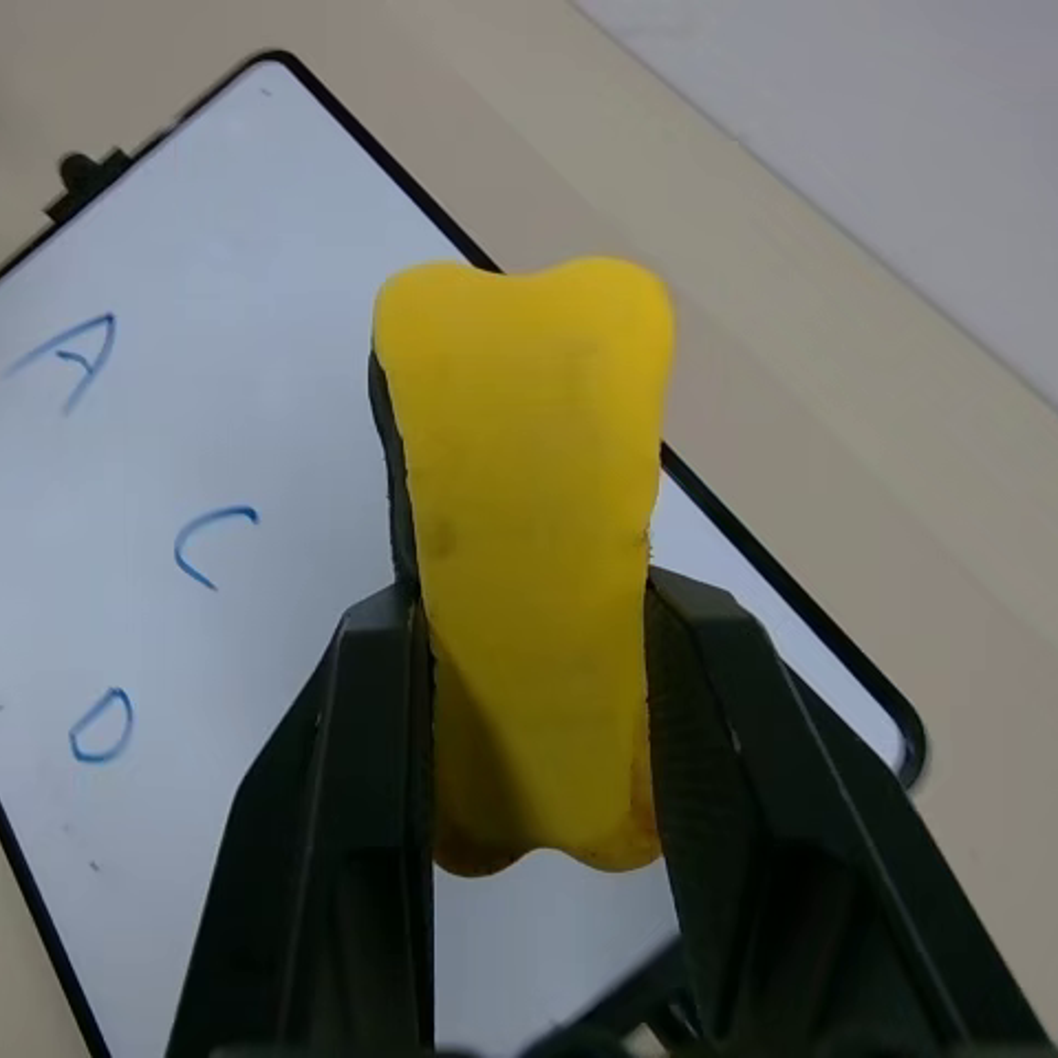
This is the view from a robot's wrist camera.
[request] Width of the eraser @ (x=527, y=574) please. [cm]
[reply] ~3 cm
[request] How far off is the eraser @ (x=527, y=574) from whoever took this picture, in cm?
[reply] ~9 cm
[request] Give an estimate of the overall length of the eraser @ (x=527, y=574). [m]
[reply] ~0.06 m
